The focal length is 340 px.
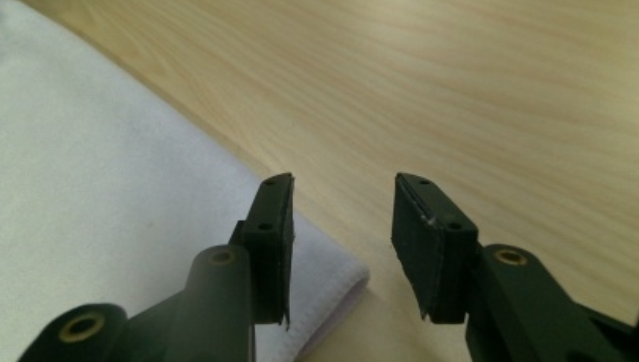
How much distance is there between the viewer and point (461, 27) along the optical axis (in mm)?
196

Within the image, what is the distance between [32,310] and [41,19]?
240mm

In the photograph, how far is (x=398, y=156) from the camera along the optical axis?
162 millimetres

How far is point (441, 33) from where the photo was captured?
0.20 m

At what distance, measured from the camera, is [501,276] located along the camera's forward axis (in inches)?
2.45

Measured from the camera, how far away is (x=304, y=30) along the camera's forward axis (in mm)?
221

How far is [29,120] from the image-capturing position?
0.732 ft

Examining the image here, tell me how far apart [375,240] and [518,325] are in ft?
0.30

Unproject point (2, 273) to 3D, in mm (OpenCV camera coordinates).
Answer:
(-160, 46, 168)

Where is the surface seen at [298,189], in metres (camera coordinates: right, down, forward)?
(-0.010, 0.004, 0.163)

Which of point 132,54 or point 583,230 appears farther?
point 132,54

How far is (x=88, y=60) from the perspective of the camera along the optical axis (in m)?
0.24

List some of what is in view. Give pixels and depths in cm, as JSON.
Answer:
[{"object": "cloth", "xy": [99, 188], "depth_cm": 18.3}]

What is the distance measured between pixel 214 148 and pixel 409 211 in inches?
4.81

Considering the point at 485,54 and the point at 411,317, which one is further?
the point at 485,54

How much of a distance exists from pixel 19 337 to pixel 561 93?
271 millimetres

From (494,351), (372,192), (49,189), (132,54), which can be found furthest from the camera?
(132,54)

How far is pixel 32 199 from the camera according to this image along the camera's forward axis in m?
0.19
